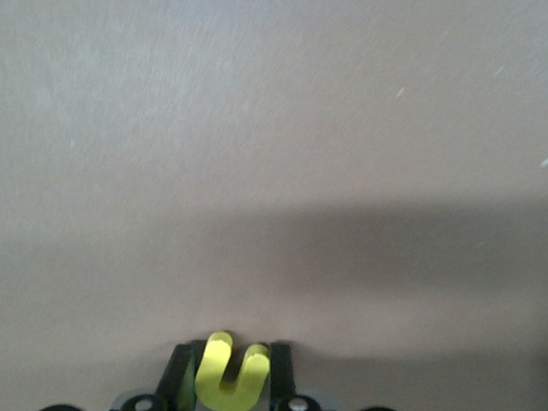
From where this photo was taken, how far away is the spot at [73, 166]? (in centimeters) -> 15.8 centimeters
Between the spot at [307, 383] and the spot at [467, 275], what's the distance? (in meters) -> 0.068 meters
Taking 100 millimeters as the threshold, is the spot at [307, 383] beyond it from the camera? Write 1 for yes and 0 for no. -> 1
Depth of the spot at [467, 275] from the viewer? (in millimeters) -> 153 millimeters
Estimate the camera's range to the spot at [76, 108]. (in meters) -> 0.155 meters
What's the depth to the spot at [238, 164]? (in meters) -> 0.154 meters
